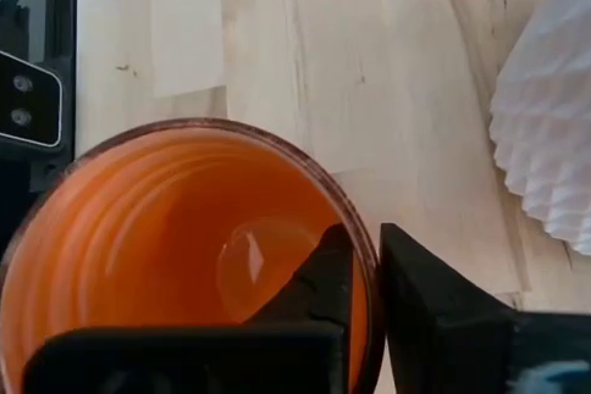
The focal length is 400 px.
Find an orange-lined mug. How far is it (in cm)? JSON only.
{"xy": [170, 234], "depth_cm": 13.0}
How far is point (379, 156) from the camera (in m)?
0.191
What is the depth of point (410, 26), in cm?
19.9
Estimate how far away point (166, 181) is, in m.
0.116
